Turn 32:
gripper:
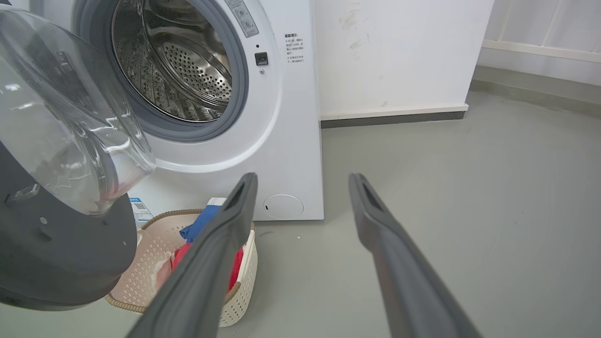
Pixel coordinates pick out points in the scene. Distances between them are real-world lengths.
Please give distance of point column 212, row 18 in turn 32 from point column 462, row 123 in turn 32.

112.7 cm

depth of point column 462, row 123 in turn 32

106.3 cm

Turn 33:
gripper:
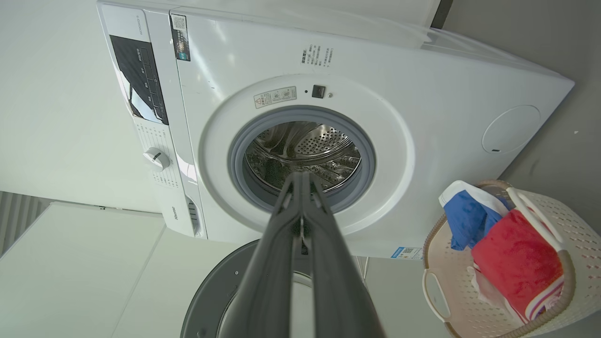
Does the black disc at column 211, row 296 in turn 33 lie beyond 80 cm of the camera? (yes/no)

No

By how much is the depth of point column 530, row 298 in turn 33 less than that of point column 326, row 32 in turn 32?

54.6 cm

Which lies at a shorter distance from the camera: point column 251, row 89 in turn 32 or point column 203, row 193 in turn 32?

Point column 251, row 89 in turn 32

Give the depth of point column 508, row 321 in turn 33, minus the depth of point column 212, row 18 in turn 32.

6.0 cm

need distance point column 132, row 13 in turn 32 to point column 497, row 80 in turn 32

174.5 cm

